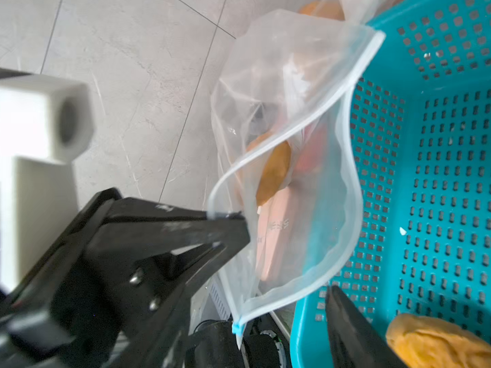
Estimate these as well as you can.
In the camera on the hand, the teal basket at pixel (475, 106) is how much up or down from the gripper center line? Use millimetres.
33 up
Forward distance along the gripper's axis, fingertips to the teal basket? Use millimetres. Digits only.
175
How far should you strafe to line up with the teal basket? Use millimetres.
220 right
